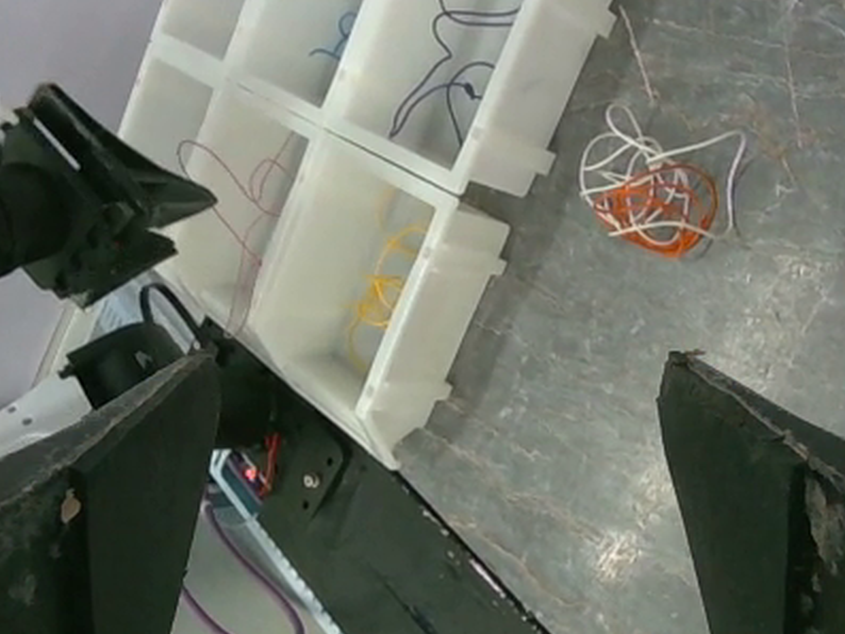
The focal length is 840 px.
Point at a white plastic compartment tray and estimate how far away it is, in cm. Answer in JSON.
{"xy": [377, 379], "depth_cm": 48.4}
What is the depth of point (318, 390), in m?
0.567
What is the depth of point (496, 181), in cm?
49.7
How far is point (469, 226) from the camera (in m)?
0.488
